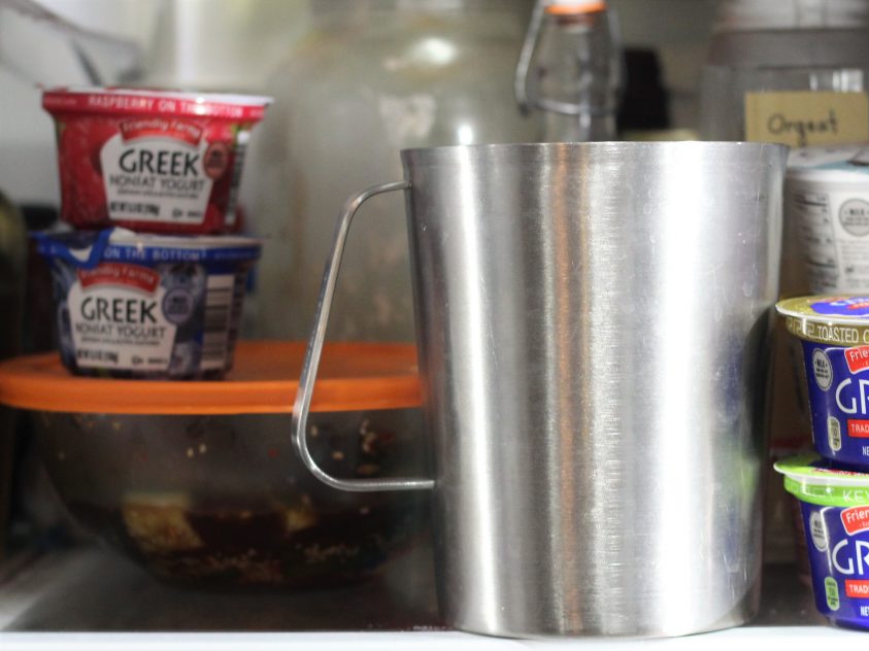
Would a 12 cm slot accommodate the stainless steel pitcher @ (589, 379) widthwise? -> No
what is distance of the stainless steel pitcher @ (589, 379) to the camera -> Around 695 mm
